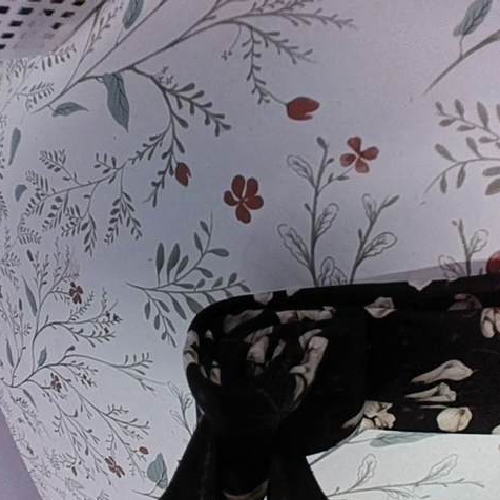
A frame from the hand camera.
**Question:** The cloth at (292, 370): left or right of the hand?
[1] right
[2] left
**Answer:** 1

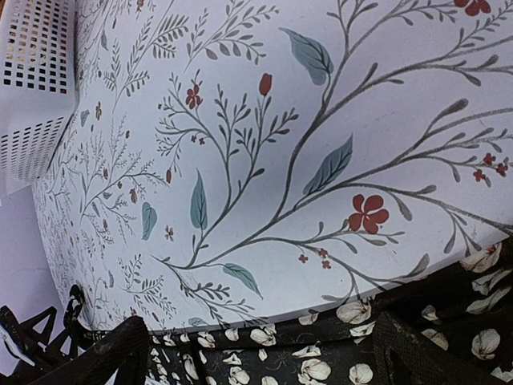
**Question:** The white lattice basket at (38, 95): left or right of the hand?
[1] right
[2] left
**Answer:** 2

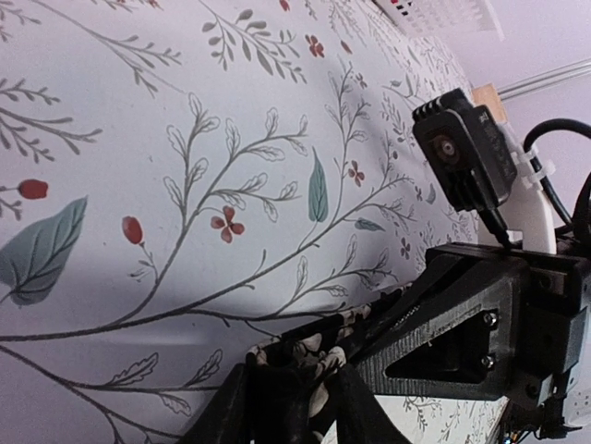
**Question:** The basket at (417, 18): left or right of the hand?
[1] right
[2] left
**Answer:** 1

